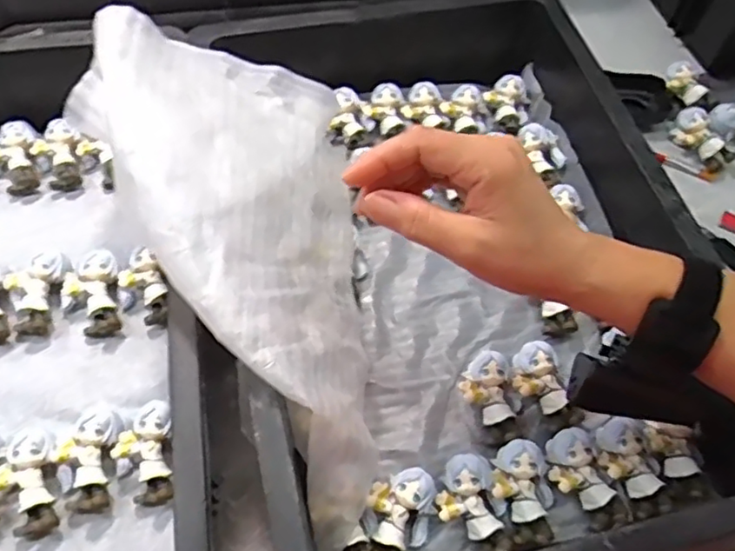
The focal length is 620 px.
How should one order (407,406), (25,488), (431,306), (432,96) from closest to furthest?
(25,488) < (407,406) < (431,306) < (432,96)

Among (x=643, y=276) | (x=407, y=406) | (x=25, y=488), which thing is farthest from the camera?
(x=407, y=406)

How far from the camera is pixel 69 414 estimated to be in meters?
0.414

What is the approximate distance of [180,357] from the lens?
1.157 ft

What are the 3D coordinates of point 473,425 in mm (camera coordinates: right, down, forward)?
(73, 103, 423)

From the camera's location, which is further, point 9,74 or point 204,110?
point 9,74

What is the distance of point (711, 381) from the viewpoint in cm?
33.4

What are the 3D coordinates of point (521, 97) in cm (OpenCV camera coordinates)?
(13.7, -15.7, 55.9)

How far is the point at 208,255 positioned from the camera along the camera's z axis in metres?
0.347

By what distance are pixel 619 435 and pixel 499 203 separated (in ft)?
0.644

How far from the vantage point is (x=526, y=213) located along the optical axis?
309 mm

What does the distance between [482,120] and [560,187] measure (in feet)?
0.336

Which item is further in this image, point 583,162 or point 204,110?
point 583,162

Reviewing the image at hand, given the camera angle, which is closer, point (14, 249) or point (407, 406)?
point (407, 406)

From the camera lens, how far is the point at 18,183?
1.649ft

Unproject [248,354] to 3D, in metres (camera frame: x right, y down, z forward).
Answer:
(-0.064, 0.043, 0.335)

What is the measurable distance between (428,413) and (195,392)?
0.162 metres

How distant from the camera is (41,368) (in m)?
0.431

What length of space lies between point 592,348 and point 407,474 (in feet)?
0.565

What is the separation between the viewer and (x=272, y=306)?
361 millimetres

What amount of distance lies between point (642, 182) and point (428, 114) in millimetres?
190

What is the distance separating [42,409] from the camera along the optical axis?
419 millimetres

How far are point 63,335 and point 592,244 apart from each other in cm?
35.8
